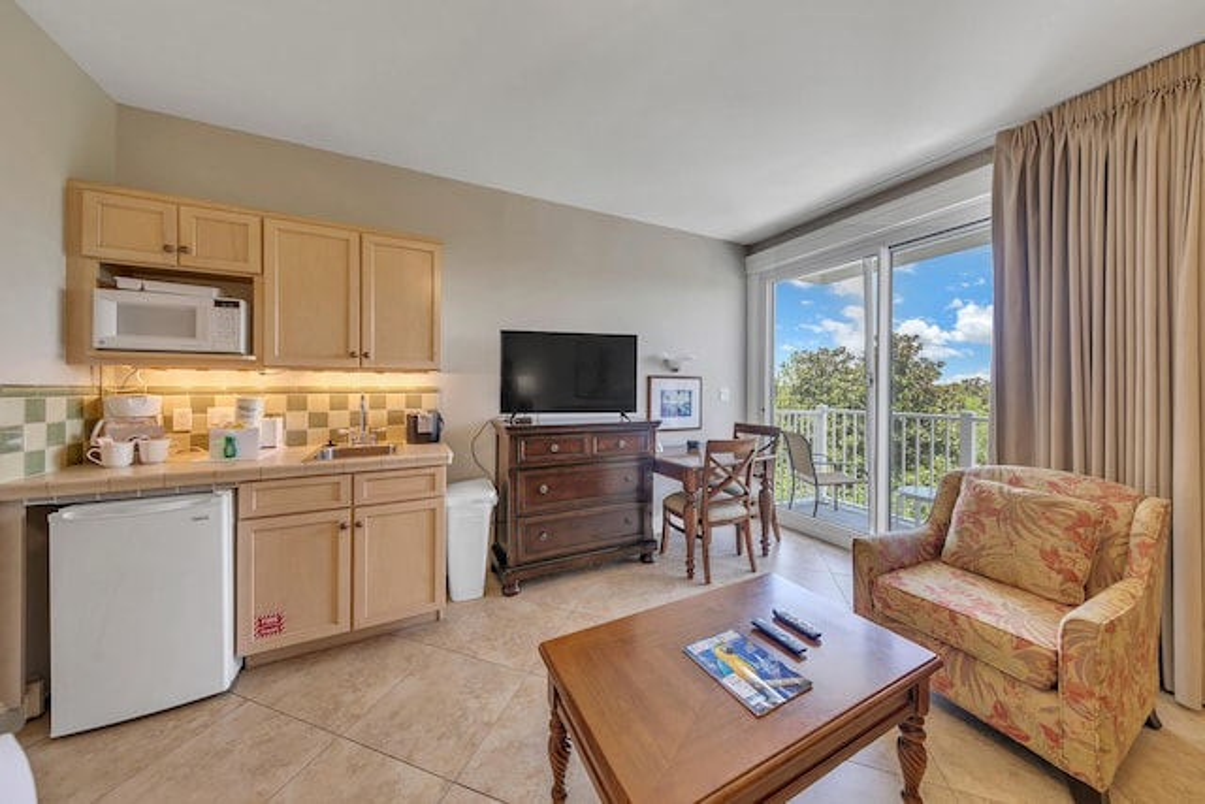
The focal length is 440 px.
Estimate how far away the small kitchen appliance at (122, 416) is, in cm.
188.9
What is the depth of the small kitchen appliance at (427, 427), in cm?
261.7
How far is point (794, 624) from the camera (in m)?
1.36
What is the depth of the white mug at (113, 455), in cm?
175.2
